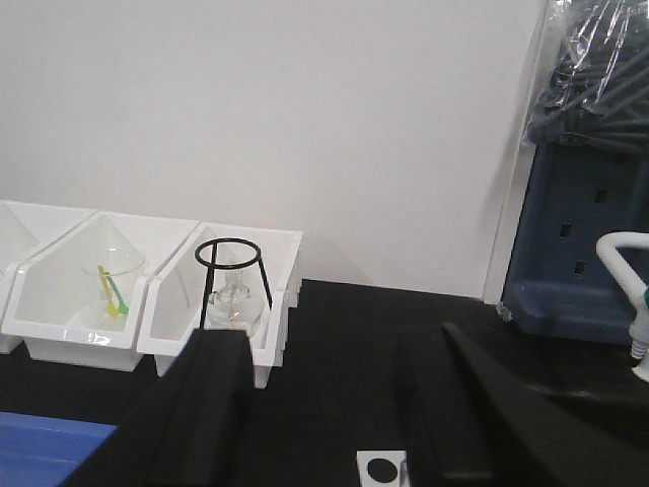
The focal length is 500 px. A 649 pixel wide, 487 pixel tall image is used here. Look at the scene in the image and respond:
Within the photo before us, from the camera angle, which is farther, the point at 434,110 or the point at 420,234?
the point at 420,234

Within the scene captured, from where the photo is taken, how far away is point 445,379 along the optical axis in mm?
92

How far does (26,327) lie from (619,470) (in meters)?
0.631

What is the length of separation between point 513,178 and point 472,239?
114 mm

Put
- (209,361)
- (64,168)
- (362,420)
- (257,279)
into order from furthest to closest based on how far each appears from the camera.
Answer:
(64,168)
(257,279)
(362,420)
(209,361)

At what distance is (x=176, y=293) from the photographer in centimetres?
62.6

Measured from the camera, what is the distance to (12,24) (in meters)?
0.721

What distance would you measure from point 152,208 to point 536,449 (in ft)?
2.653

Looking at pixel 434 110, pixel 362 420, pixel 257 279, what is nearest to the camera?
pixel 362 420

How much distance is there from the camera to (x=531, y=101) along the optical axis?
2.203 ft

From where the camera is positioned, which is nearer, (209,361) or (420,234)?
(209,361)

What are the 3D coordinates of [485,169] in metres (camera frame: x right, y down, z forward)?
(0.232, -0.088, 0.729)

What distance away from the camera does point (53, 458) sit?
0.478 meters

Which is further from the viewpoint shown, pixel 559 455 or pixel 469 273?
pixel 469 273

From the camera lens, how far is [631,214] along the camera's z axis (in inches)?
27.55

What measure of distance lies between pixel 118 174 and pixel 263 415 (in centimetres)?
46.0

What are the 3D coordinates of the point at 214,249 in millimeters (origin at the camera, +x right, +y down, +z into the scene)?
(-143, 24, 650)

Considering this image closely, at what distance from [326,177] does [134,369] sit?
371 millimetres

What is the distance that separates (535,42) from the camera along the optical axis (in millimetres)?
654

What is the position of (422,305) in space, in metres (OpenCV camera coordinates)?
(0.151, 0.117, 0.777)

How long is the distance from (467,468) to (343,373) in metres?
0.568

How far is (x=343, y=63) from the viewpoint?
691 mm

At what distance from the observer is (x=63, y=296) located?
0.651 meters
